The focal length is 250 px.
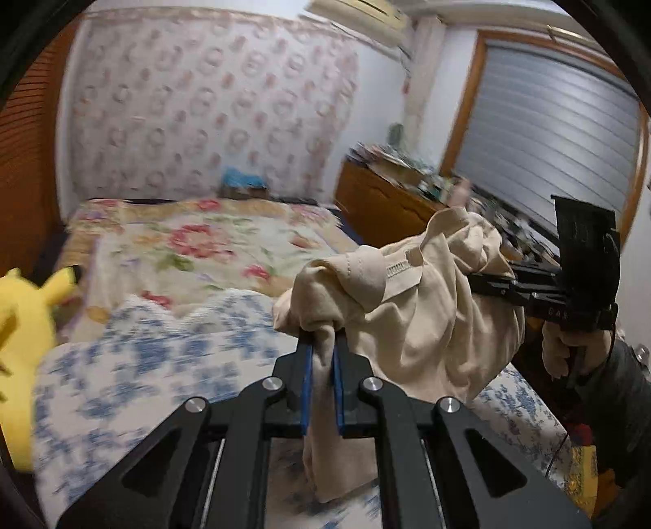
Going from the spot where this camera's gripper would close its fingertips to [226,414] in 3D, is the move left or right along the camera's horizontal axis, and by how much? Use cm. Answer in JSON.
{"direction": "left", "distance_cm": 3.1}

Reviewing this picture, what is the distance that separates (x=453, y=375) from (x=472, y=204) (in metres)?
1.59

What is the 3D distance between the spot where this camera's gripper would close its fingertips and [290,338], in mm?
180

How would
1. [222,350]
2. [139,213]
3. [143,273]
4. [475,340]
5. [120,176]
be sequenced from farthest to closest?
1. [120,176]
2. [139,213]
3. [143,273]
4. [222,350]
5. [475,340]

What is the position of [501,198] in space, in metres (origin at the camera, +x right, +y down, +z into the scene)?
(1.242, -0.503, 1.368)

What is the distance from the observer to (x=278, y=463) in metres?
0.17

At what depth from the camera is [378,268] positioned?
117mm

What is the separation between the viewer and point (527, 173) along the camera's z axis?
1.15 meters

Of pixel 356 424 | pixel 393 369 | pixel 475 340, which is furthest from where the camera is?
pixel 475 340

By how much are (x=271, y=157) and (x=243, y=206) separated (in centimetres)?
78.2

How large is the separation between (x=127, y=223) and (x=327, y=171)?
5.501ft

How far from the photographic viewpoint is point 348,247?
46.53 inches

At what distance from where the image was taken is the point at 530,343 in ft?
2.27

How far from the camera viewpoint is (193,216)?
1.02 meters

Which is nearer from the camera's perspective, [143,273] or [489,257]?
[489,257]

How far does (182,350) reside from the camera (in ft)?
0.78

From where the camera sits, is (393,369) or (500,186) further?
(500,186)

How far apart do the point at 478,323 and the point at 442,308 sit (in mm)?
70

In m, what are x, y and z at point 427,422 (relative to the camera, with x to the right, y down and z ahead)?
(0.033, 0.048, 0.064)

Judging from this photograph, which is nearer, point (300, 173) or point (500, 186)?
point (500, 186)

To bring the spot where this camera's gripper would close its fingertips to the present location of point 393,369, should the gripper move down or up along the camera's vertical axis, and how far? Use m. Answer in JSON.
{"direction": "down", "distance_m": 0.025}

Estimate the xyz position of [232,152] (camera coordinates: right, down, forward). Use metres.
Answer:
(-0.668, -0.880, 1.628)

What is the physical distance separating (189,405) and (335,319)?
0.07 metres

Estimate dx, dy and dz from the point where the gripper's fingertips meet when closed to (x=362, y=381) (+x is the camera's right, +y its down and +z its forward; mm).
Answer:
(14, 4, -50)

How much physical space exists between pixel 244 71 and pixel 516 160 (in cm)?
197.9

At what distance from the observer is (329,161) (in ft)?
6.69

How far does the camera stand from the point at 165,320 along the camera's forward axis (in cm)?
51.8
